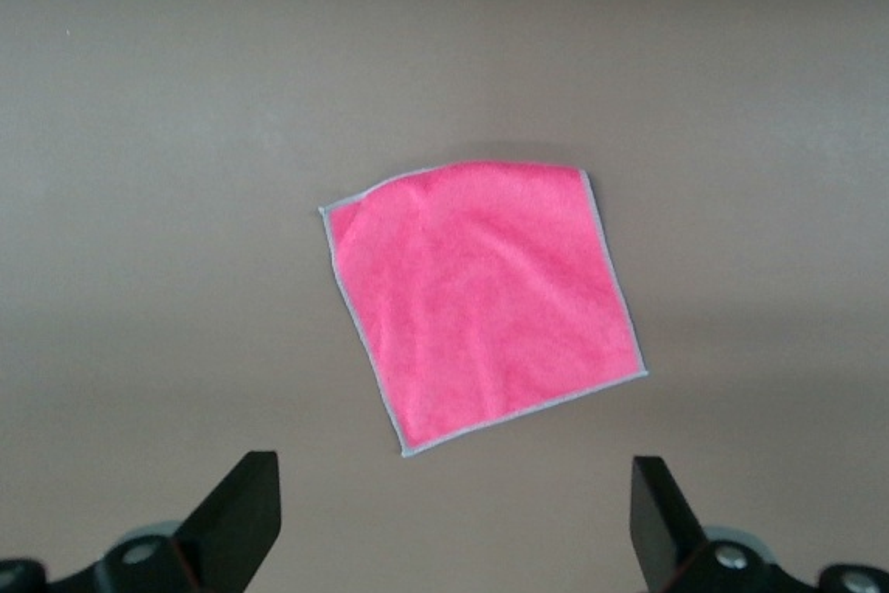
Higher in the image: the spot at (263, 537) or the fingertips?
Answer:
the fingertips
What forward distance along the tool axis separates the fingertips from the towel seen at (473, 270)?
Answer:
37.0cm
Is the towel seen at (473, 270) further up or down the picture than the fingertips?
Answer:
up
